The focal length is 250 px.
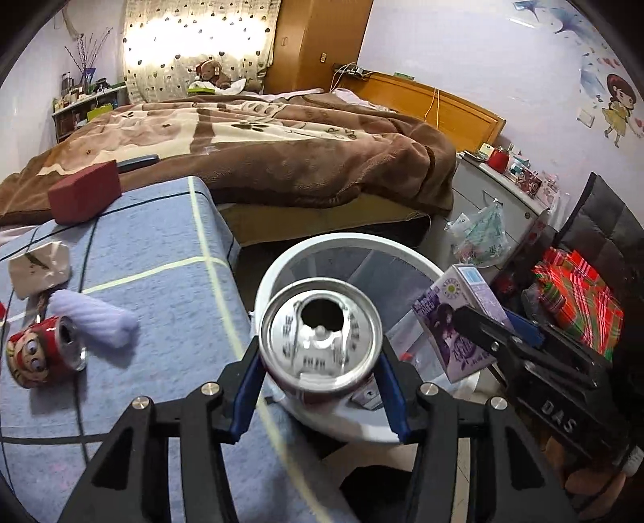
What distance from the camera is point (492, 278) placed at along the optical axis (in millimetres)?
801

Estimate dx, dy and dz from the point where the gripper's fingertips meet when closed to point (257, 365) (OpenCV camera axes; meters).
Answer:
(-0.024, 0.000, -0.037)

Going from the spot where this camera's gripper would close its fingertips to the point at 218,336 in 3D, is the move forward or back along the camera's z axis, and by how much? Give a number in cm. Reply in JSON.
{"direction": "forward", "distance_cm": 5.5}

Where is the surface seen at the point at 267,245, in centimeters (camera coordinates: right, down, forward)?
(-15.2, -9.8, 72.9)

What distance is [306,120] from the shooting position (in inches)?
35.84

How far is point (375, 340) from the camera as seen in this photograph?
93 mm

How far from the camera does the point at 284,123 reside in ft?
2.871

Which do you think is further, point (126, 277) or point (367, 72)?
point (367, 72)

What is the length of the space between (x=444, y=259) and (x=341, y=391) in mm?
1055

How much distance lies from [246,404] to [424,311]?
5.45 inches

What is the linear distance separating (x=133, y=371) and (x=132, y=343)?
26 millimetres

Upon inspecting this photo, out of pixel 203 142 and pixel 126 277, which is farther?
pixel 203 142

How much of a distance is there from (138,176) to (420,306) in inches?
24.38

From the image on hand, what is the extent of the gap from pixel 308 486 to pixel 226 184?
0.566m

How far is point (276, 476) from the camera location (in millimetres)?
123

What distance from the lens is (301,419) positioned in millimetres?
156

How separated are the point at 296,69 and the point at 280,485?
2202 mm

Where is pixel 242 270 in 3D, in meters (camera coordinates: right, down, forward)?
(-0.219, -0.023, 0.699)

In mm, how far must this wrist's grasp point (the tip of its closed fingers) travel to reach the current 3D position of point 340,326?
35

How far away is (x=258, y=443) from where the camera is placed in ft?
0.451

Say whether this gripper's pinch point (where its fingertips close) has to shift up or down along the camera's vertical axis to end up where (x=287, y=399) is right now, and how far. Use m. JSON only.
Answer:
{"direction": "down", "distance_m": 0.052}

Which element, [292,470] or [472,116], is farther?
[472,116]

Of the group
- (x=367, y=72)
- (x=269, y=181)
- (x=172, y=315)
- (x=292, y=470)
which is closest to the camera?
(x=292, y=470)

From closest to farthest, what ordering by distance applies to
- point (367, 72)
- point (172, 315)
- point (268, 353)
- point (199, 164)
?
point (268, 353) → point (172, 315) → point (199, 164) → point (367, 72)

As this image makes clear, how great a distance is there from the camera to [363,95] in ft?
4.814

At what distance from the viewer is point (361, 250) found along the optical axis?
313 millimetres

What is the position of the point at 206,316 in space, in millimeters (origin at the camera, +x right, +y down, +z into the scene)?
(-95, 33, 194)
